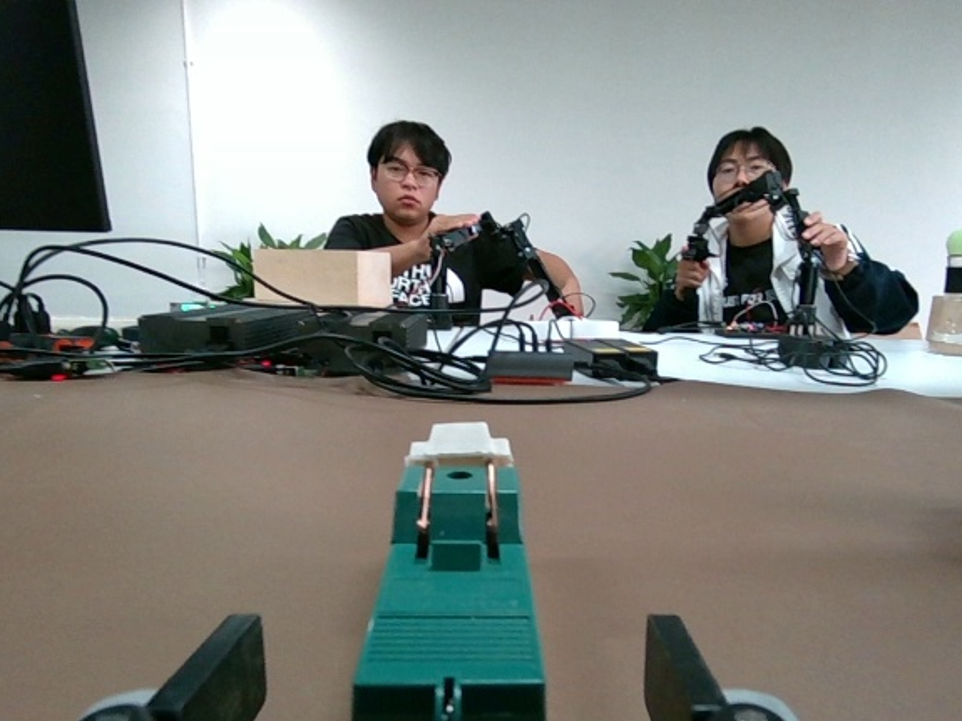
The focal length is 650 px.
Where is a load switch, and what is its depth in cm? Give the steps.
Location: (450, 554)
Endpoints: (375, 606), (532, 606)
Size in the image = 532 - 375 = 157 px
Actual size ≈ 4.2 cm
Distance from the camera = focal length × actual size / size in the image = 650 × 4.2 / 157 = 17.4 cm
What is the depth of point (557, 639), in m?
0.21
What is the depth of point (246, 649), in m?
0.14
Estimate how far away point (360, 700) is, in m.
0.14
